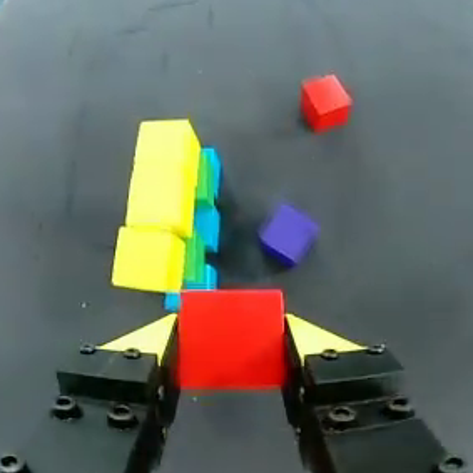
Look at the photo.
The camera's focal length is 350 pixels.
For a two-finger grasp, how wide is the purple cube at column 289, row 233?

1.3 inches

Please report the distance between the lens and the yellow cube at column 149, row 258.

6.8 inches

The purple cube at column 289, row 233 — depth?

9.0 inches

